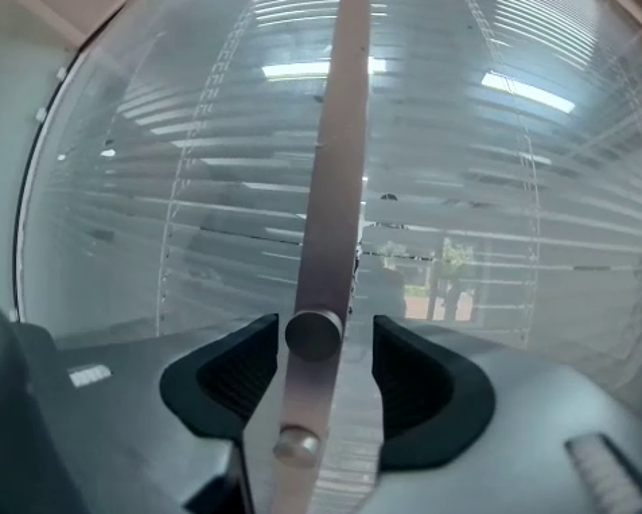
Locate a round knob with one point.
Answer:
(314, 334)

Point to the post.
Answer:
[339,150]

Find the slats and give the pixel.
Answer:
[506,191]

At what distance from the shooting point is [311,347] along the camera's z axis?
108 mm

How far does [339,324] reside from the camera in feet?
0.361

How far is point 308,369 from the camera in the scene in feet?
0.364

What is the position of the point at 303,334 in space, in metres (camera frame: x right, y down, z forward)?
(-0.009, 0.041, 0.108)

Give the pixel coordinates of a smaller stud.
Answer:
(295, 447)

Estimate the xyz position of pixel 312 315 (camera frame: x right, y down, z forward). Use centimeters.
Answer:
(-0.4, 3.1, 10.9)

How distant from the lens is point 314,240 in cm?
11.3

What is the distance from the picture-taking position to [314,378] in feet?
0.366

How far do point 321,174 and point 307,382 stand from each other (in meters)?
0.119

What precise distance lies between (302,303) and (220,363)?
57mm

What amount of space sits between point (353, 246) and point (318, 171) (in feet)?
0.153

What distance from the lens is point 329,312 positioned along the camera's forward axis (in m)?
0.110

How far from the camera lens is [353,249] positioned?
11.0cm

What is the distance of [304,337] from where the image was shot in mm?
108
